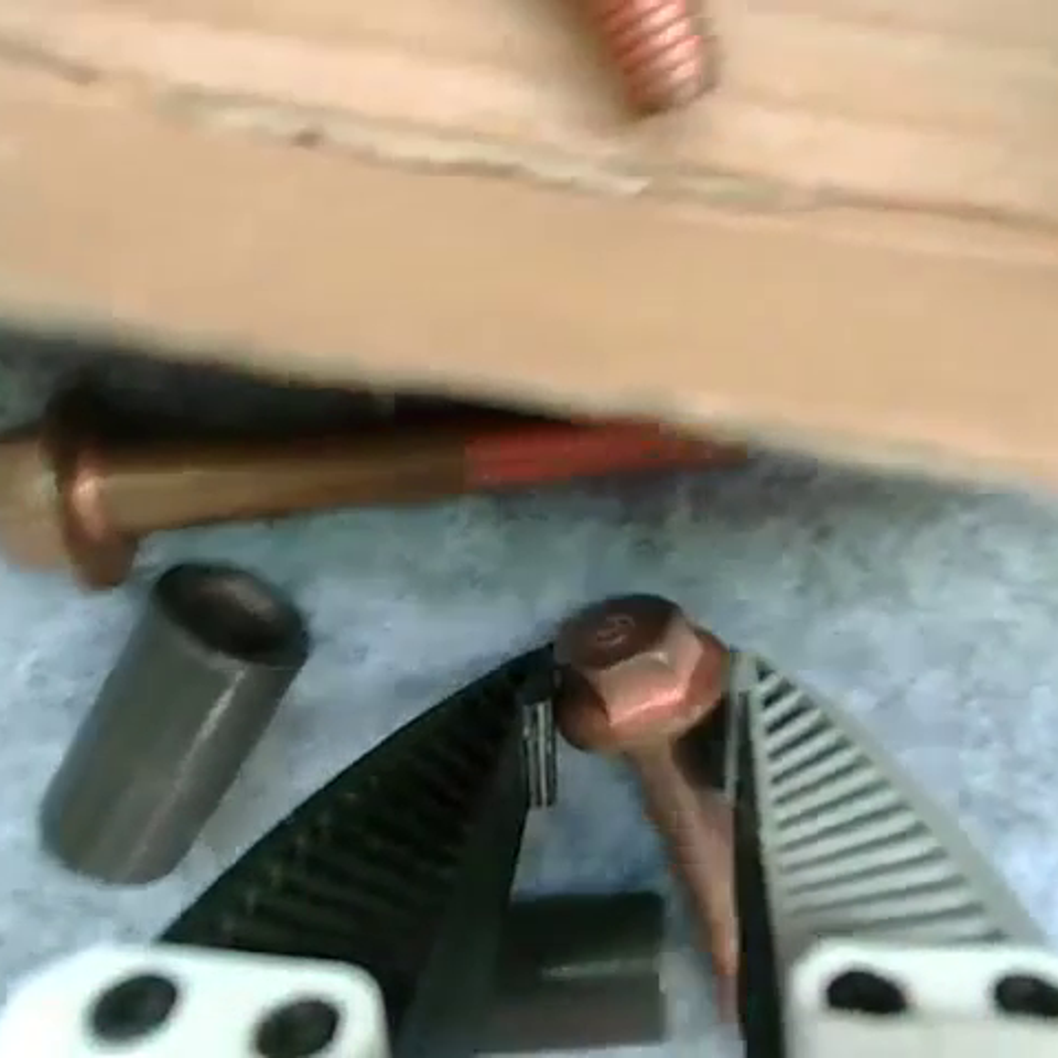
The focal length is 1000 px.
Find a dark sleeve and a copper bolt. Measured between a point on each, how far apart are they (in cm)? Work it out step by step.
Dark sleeve: at (177, 715), depth: about 11.3 cm
Copper bolt: at (651, 730), depth: about 10.7 cm
Offset in the image plane: about 5.3 cm
Depth offset = 11.3 - 10.7 = 0.6 cm
Distance = sqrt(offset in the image plane^2 + depth offset^2) = sqrt(5.3^2 + 0.6^2) = 5.3 cm
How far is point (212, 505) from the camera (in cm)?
11.1
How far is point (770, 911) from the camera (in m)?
0.083
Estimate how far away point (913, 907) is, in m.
0.083
